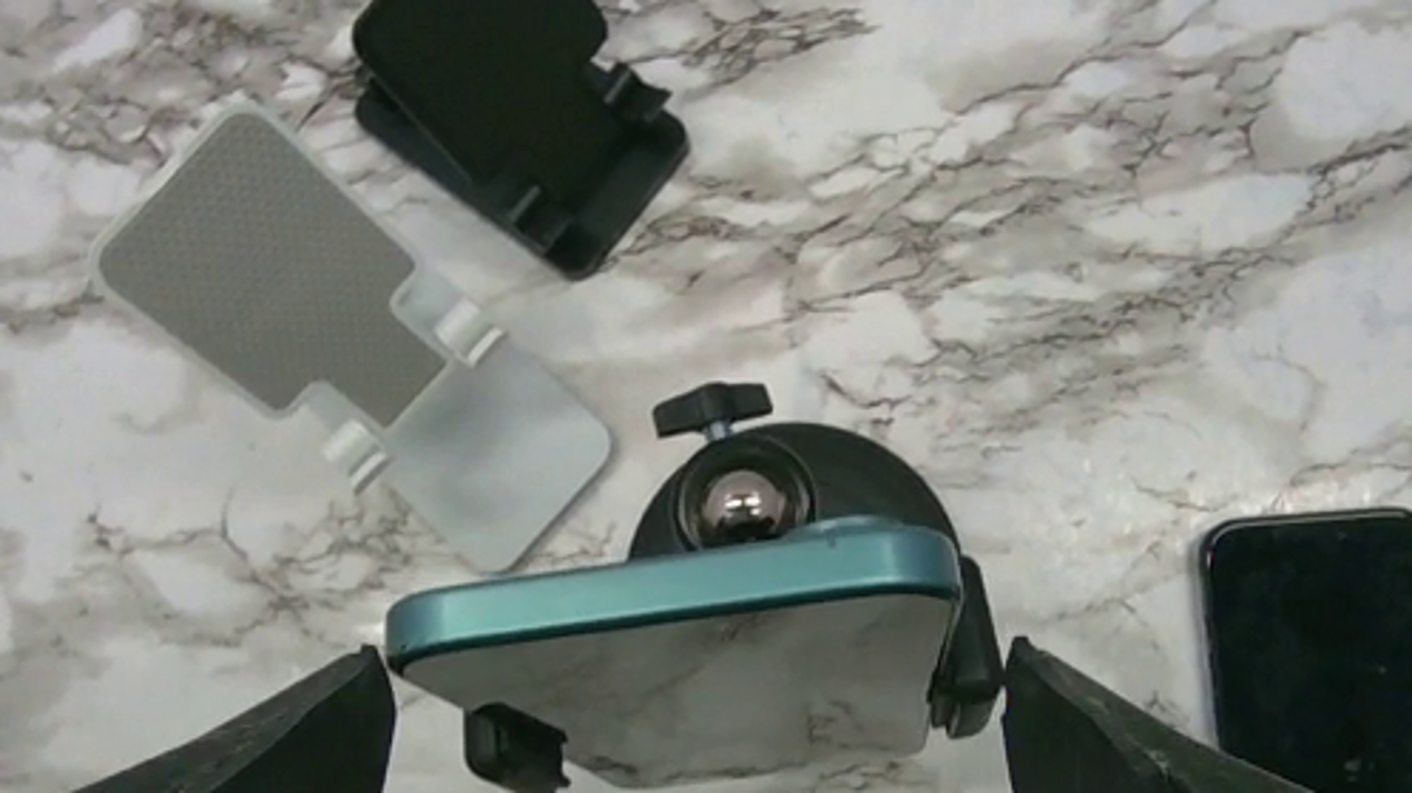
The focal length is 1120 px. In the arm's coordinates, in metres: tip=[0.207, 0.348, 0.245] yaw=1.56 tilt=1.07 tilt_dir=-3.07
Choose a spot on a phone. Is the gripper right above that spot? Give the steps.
Phone: pixel (649, 595)
Spot straight below the gripper: (728, 696)
Error right in the image ≈ -0.004 m
Error up in the image ≈ 0.012 m
Image right, in the arm's axes = (cos(yaw), sin(yaw)) = (cos(1.56), sin(1.56)) = (0.011, 1.000)
Image up, in the arm's axes = (-sin(yaw), cos(yaw)) = (-1.000, 0.011)
Move = error right × image right + error up × image up = -0.004 × (0.011, 1.000) + 0.012 × (-1.000, 0.011) = (-0.012, -0.004) m
New position = tip + move = (0.207, 0.348) + (-0.012, -0.004) = (0.195, 0.344) m
Length of the move = √((-0.012)² + (-0.004)²) = 0.013 m
Lined up (within 0.02 m)? 0.013 < 0.02, so yes
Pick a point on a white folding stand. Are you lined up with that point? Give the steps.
White folding stand: pixel (367, 365)
Spot straight below the gripper: (728, 696)
Error right in the image ≈ -0.126 m
Error up in the image ≈ 0.107 m
Image right, in the arm's axes = (cos(yaw), sin(yaw)) = (cos(1.56), sin(1.56)) = (0.011, 1.000)
Image up, in the arm's axes = (-sin(yaw), cos(yaw)) = (-1.000, 0.011)
Move = error right × image right + error up × image up = -0.126 × (0.011, 1.000) + 0.107 × (-1.000, 0.011) = (-0.108, -0.125) m
New position = tip + move = (0.207, 0.348) + (-0.108, -0.125) = (0.099, 0.223) m
Length of the move = √((-0.108)² + (-0.125)²) = 0.165 m
Lined up (within 0.02 m)? 0.165 ≥ 0.02, so no
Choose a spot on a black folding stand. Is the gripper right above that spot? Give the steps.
Black folding stand: pixel (492, 46)
Spot straight below the gripper: (728, 696)
Error right in the image ≈ -0.087 m
Error up in the image ≈ 0.201 m
Image right, in the arm's axes = (cos(yaw), sin(yaw)) = (cos(1.56), sin(1.56)) = (0.011, 1.000)
Image up, in the arm's axes = (-sin(yaw), cos(yaw)) = (-1.000, 0.011)
Move = error right × image right + error up × image up = -0.087 × (0.011, 1.000) + 0.201 × (-1.000, 0.011) = (-0.202, -0.085) m
New position = tip + move = (0.207, 0.348) + (-0.202, -0.085) = (0.005, 0.263) m
Length of the move = √((-0.202)² + (-0.085)²) = 0.219 m
Lined up (within 0.02 m)? 0.219 ≥ 0.02, so no
